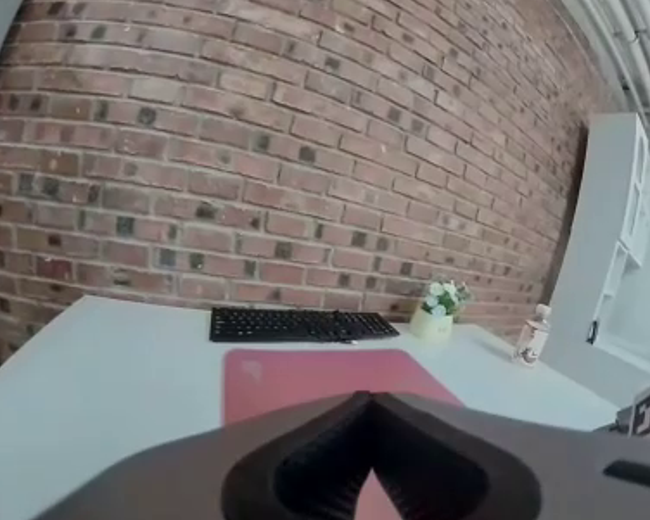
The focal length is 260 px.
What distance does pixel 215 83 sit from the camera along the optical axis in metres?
0.498

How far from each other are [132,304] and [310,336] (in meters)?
0.409

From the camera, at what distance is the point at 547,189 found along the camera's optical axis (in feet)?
3.015

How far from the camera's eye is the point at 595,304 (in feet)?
2.646

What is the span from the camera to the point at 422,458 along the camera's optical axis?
0.220ft

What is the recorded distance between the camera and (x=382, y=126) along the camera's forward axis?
63.3cm

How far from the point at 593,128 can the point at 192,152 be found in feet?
5.726

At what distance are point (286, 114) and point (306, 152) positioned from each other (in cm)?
9.9

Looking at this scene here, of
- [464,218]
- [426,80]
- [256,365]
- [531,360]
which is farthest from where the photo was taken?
[464,218]

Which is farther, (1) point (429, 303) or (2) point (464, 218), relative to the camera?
(2) point (464, 218)

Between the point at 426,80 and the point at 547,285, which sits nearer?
the point at 426,80

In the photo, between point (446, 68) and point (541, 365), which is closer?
point (541, 365)

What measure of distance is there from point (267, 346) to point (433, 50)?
2.976 feet

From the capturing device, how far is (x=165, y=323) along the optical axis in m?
0.496

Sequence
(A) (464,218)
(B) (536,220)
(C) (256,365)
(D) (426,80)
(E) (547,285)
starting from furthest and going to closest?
(E) (547,285), (B) (536,220), (A) (464,218), (D) (426,80), (C) (256,365)

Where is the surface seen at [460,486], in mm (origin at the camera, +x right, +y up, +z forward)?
(35, -64, 52)

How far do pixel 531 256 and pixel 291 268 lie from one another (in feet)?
3.569

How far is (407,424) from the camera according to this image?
76mm

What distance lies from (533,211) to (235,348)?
4.025 ft

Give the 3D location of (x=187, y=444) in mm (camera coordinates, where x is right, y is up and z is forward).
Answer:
(-43, -54, 66)

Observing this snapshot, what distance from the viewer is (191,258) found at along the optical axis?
57.6 cm

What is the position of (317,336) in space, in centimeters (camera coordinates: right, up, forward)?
(-1.9, -16.4, 55.3)

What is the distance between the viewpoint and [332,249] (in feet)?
2.222
